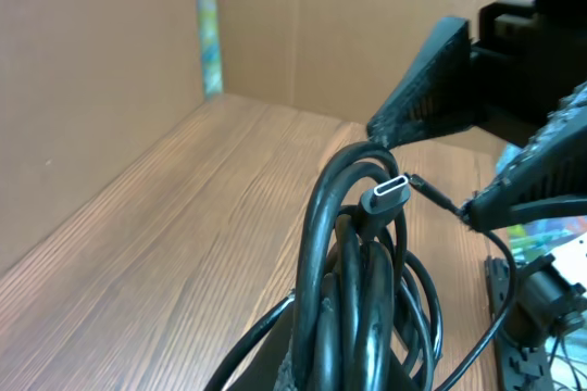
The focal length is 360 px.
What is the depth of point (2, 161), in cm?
49.1
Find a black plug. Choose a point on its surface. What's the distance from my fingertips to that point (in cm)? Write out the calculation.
Where the fingertips would meet: pixel (330, 321), depth ≈ 9.5 cm
Black plug: pixel (384, 199), depth ≈ 10.3 cm
Ahead = object depth - fingertip depth = 10.3 - 9.5 = 0.8 cm
Right of the fingertips ≈ 1.6 cm
Down from the fingertips ≈ -3.3 cm
Straight-line distance = √(ahead² + right² + down²) = √(0.8² + 1.6² + (-3.3)²) = 3.8 cm
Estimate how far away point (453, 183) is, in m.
0.849
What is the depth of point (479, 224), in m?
0.131
